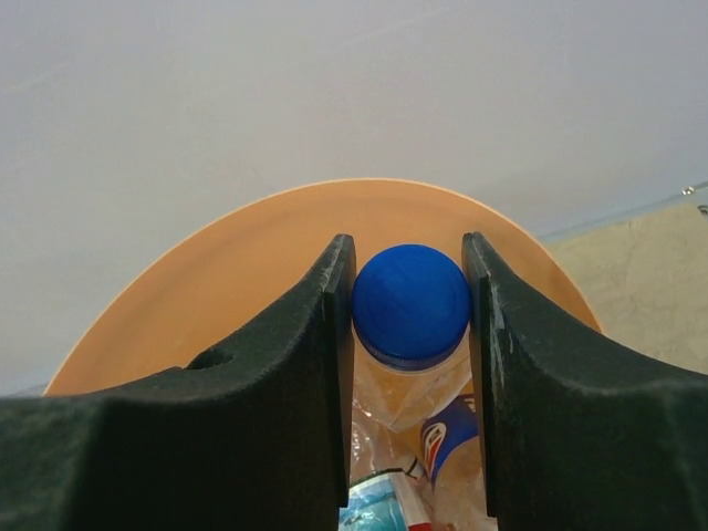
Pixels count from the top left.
Is the spot at (336, 102) set back farther from the camera than the plastic bottle at (413, 309)? Answer yes or no.
Answer:
yes
What distance separates the spot at (336, 102) from the plastic bottle at (413, 309)? Reply in plain English.
Answer:
It comes to 13.8 inches.
What's the z-distance of the spot at (37, 118) from the camera? Reply in plain English.
Answer:
Its depth is about 16.8 inches.
What's the range from the camera to the spot at (51, 23)? Reply in plain English.
Answer:
Roughly 15.0 inches from the viewpoint.
Distance of the spot at (251, 356) from the lens? Reply in plain English.
Answer:
Close to 3.0 inches.
quick q: the spot at (383, 114) under 9 inches from the cam? Answer yes or no.
Answer:
no
